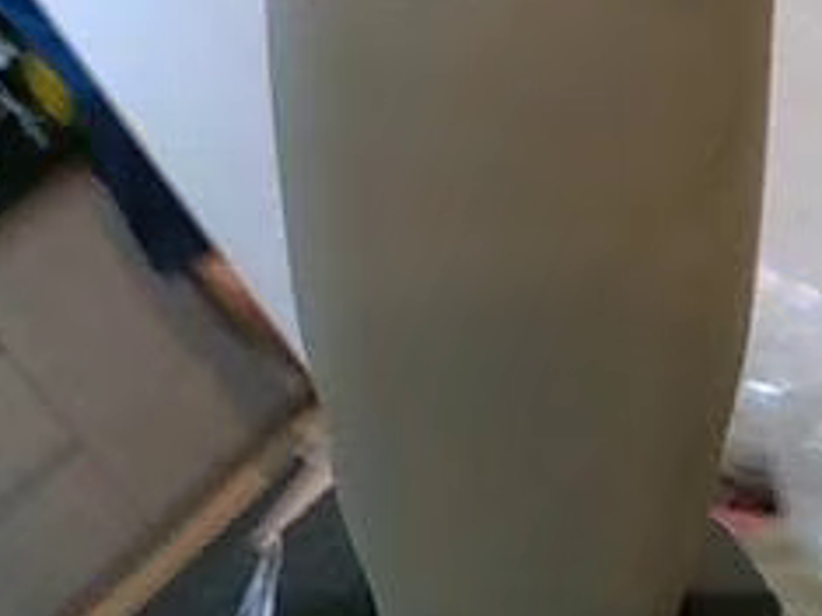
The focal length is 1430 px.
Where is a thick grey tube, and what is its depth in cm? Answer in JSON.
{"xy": [522, 141], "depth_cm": 6.1}
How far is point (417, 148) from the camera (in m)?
0.062
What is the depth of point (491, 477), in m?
0.068
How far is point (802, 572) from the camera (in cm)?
86.4
